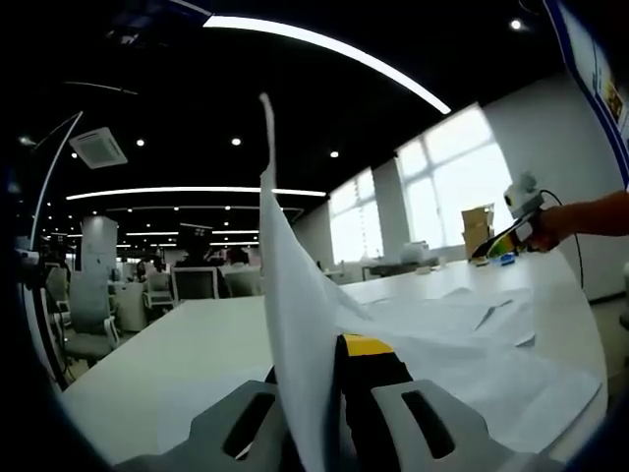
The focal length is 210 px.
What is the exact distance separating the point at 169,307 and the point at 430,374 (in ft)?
11.845

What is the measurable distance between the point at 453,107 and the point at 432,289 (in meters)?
2.842

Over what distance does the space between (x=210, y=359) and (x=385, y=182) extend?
3605 mm

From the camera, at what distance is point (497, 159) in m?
1.773

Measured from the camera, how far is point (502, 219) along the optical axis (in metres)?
1.810

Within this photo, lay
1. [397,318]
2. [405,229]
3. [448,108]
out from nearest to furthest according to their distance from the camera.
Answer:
[397,318] < [448,108] < [405,229]

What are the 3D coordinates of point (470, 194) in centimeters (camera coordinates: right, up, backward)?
(172.8, 53.9, -218.6)

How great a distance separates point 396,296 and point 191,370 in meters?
0.615

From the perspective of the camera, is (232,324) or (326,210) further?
(326,210)

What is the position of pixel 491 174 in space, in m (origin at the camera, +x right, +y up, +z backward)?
(1.895, 0.746, -1.876)

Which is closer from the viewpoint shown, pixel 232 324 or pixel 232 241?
pixel 232 324

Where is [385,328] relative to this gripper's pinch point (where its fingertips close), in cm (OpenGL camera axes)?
(9.5, -11.4, -21.2)

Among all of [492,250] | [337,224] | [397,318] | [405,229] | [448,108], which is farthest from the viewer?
[337,224]

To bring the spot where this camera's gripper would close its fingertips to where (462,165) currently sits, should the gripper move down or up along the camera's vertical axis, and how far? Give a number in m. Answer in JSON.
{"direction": "up", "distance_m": 0.982}

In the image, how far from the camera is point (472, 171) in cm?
212.0

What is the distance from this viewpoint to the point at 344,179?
181.06 inches

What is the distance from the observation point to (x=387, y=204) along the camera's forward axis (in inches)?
136.17

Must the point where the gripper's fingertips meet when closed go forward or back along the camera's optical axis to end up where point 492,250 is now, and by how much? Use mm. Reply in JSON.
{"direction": "forward", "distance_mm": 116}

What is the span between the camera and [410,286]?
0.817 m

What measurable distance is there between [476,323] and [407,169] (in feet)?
10.563

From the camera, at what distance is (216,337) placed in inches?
12.57

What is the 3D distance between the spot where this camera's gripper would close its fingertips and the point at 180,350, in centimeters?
29.7

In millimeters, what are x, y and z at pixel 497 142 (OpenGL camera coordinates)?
(1977, 1141, -1720)

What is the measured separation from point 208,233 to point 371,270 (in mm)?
2674

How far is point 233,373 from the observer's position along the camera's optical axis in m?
0.190

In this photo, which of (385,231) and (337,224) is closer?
(385,231)

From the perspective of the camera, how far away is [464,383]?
123 millimetres
